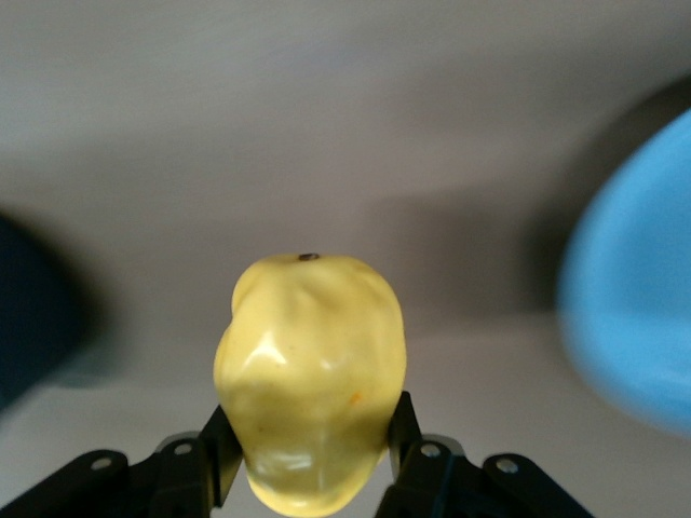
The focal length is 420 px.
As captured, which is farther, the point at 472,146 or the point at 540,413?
the point at 540,413

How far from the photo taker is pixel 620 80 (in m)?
0.190

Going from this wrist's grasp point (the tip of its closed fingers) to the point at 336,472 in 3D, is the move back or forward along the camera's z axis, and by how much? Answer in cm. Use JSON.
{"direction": "back", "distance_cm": 3.2}

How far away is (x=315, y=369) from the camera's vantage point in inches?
4.56

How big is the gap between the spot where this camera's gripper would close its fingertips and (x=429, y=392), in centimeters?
14.9

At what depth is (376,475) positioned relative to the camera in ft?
1.114

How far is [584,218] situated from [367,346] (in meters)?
0.160

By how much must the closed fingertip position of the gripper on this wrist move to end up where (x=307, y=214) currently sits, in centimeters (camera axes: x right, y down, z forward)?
(-1.4, -8.8, 8.9)

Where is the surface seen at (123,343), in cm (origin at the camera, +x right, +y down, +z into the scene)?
(-18.2, 6.7, 33.7)

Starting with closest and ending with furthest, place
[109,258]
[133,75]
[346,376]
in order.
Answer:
1. [346,376]
2. [133,75]
3. [109,258]

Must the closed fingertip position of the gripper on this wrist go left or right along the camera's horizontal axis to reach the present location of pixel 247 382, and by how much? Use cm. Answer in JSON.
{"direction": "left", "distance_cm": 1.8}

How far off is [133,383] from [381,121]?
0.990ft

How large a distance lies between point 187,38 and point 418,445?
0.228m

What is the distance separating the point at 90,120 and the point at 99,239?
83mm

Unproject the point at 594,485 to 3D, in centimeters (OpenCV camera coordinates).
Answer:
(17.6, 16.1, 29.7)

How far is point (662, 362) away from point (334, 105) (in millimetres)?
230

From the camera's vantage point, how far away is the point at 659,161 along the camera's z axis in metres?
0.186

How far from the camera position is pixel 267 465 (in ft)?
0.423

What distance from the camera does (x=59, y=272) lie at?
0.308 meters

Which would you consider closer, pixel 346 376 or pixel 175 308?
pixel 346 376

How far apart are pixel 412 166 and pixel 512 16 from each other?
0.082 m

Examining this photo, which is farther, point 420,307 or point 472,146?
point 420,307

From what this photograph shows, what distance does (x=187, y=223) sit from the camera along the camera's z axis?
27.5 centimetres

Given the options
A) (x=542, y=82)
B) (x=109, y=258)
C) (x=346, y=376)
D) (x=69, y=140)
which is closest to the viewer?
(x=346, y=376)

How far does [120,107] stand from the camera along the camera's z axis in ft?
0.816

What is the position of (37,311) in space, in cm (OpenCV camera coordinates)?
(-21.4, 3.5, 28.5)

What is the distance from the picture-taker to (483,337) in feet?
0.868
